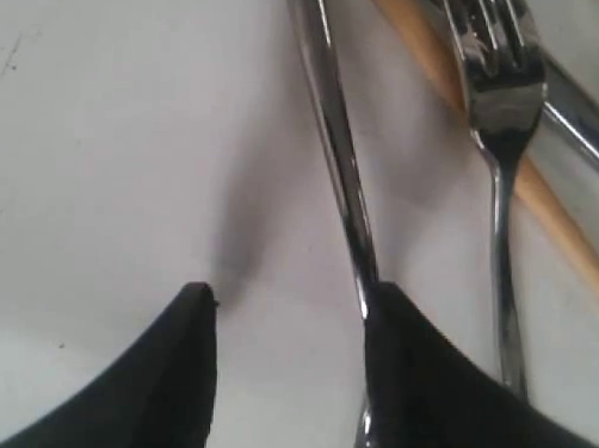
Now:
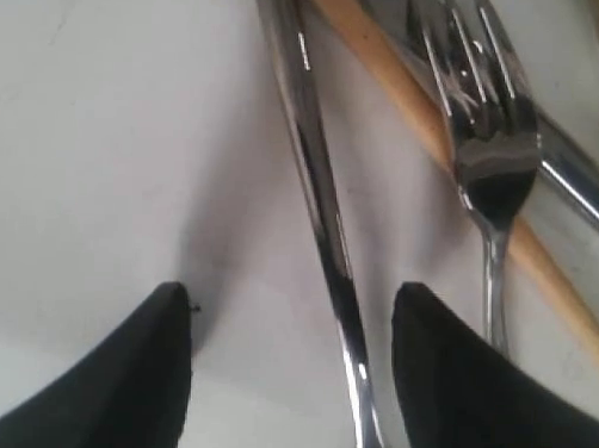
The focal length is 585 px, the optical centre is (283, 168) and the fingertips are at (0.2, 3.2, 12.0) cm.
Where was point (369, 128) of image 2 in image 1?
[381, 70]
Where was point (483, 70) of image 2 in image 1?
[495, 18]
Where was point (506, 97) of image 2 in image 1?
[516, 44]
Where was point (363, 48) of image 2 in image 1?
out of view
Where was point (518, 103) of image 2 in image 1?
[527, 50]
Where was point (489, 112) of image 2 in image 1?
[500, 58]
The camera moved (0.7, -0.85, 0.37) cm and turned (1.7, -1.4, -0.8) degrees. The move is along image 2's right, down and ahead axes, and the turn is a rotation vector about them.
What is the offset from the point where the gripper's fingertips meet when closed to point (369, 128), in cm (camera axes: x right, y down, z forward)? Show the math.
Same point in image 1: (381, 70)
Lens distortion: small
Without the rotation = (381, 70) rotated by (-1.7, 1.4, 0.8) degrees = (397, 89)
Disparity in y = 89 - 128 = -39 px
Pixels from centre = 89 - 168 = -79 px
Depth = (focal length * move down - pixels from centre * move ahead) / disparity = (585 * (-0.85) - (-79) * 0.37) / (-39) = (-497.25 - (-29.23)) / (-39) = -468.02 / (-39) = 12.0 cm
Right of the camera = (x - centre x) * depth / focal length = (369 - 283) * 12.0 / 585 = 1.8 cm
Down from the camera = (y - centre y) * depth / focal length = (128 - 168) * 12.0 / 585 = -0.8 cm
Offset = (right, down, depth) - fingertips = (1.8, -0.8, 12.0) - (0.2, 3.2, 12.0) = (1.6, -4.0, 0.0) cm
If I closed now, would that point be between the fingertips? no
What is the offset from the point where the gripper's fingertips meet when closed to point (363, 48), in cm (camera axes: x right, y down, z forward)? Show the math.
Same point in image 1: out of view, so can't triangulate
Estimated depth ≈ 11.8 cm
Right of the camera = (x - centre x) * depth / focal length = (363 - 283) * 11.8 / 585 = 1.6 cm
Down from the camera = (y - centre y) * depth / focal length = (48 - 168) * 11.8 / 585 = -2.4 cm
Offset = (right, down, depth) - fingertips = (1.6, -2.4, 11.8) - (0.2, 3.2, 12.0) = (1.4, -5.6, -0.2) cm
If I closed now, would that point be between the fingertips? no
